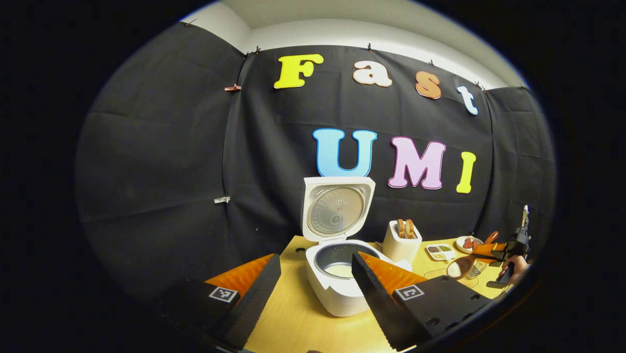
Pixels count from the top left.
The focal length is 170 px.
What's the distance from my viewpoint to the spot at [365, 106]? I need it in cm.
76.0 cm.
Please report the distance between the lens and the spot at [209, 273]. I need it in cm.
Around 61.4 cm.
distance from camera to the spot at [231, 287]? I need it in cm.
Its depth is about 7.3 cm.
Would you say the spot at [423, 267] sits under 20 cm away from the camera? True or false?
False.
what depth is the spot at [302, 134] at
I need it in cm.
Approximately 81.2 cm.
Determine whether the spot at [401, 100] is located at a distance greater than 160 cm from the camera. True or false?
False.
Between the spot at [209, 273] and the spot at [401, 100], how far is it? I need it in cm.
About 154.8 cm apart.
